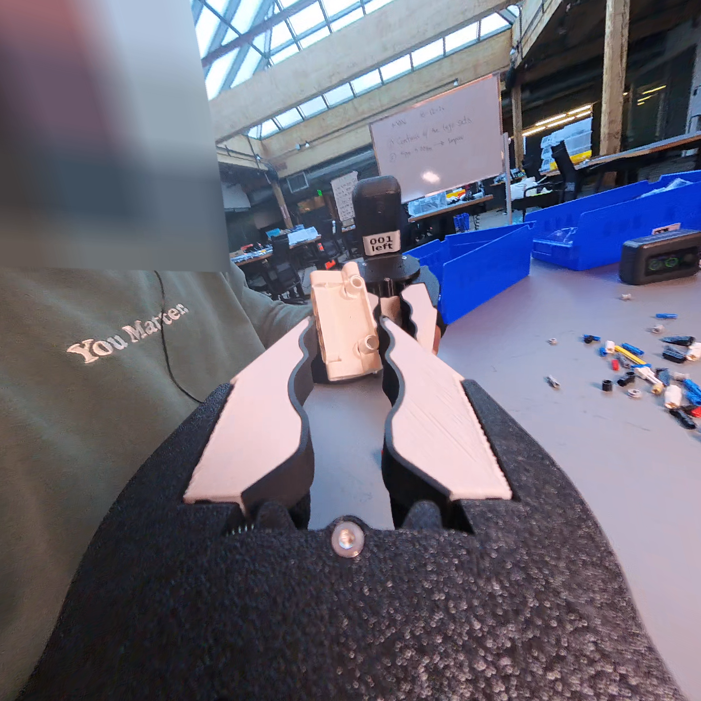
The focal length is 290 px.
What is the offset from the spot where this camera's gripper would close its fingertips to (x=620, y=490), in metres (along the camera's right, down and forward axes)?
(0.171, 0.103, 0.033)

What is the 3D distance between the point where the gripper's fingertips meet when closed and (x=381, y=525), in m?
0.152

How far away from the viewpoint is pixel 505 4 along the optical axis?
3.814 meters

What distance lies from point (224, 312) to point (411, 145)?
2481 mm

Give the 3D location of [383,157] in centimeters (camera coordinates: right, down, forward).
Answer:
(25.9, -151.1, 230.3)

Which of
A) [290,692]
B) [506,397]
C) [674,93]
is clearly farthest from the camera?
[674,93]

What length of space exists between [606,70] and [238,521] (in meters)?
6.083

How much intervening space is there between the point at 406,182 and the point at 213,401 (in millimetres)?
2693

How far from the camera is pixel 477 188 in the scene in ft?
9.462

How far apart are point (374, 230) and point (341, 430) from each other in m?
0.213

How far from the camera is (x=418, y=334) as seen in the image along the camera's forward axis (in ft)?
0.807

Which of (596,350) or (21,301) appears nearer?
(21,301)

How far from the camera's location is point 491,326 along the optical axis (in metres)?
0.444

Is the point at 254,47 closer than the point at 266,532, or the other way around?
the point at 266,532

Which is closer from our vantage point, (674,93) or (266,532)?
(266,532)

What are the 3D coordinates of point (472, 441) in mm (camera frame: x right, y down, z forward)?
(31, 23, 74)

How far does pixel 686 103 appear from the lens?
15.270 feet

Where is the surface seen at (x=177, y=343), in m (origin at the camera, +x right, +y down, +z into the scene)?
(-0.170, -0.007, 0.289)

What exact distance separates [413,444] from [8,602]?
256 mm

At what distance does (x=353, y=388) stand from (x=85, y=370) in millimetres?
268

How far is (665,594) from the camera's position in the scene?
0.455 feet

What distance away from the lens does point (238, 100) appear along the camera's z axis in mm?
4596

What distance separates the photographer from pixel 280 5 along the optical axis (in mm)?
4562

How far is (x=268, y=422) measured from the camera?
0.261 ft

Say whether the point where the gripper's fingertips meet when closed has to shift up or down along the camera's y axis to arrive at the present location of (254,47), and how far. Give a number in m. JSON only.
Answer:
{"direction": "up", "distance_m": 4.960}

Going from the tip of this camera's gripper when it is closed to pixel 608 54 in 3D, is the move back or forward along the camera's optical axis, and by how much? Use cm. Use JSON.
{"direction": "forward", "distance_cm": 350.3}

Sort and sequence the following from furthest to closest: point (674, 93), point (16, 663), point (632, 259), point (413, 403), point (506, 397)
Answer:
point (674, 93) > point (632, 259) > point (506, 397) > point (16, 663) > point (413, 403)
